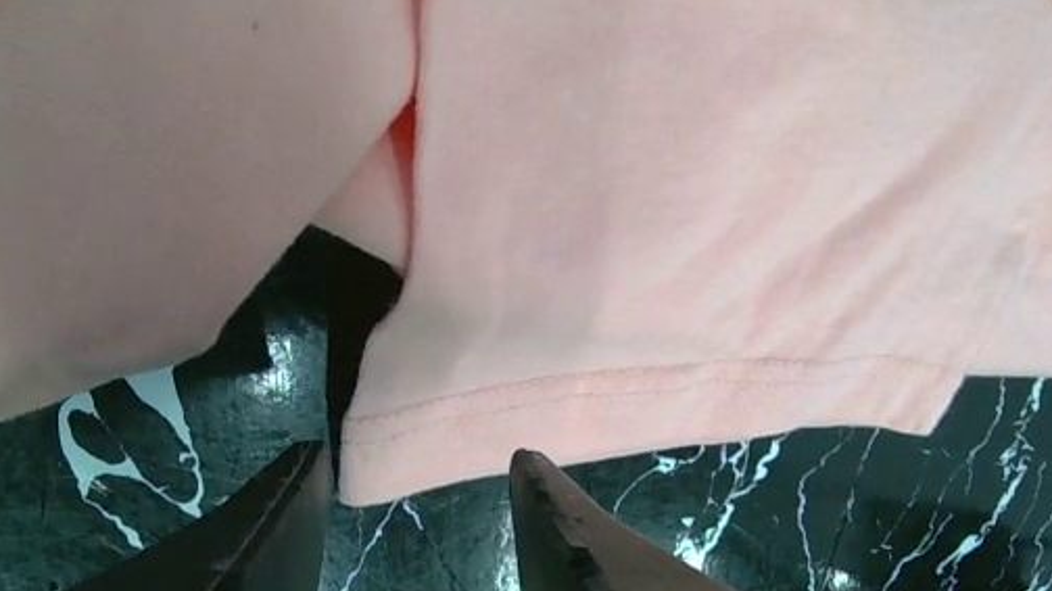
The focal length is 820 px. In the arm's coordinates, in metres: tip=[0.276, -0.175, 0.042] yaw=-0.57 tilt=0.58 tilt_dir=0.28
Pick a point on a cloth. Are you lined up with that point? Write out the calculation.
Cloth: pixel (710, 147)
Going straight down, the gripper lands at: (373, 414)
Gap right in the image ≈ 0.071 m
Gap up in the image ≈ 0.051 m
Image right, in the arm's axes = (cos(yaw), sin(yaw)) = (cos(-0.57), sin(-0.57)) = (0.842, -0.540)
Image up, in the arm's axes = (-sin(yaw), cos(yaw)) = (0.540, 0.842)
Move = gap right · image right + gap up · image up = 0.071 · (0.842, -0.540) + 0.051 · (0.540, 0.842) = (0.087, 0.005) m
New position = tip + move = (0.276, -0.175) + (0.087, 0.005) = (0.363, -0.170) m
Length of the move = √(0.087² + 0.005²) = 0.087 m
Lined up (within 0.02 m)? 0.087 ≥ 0.02, so no
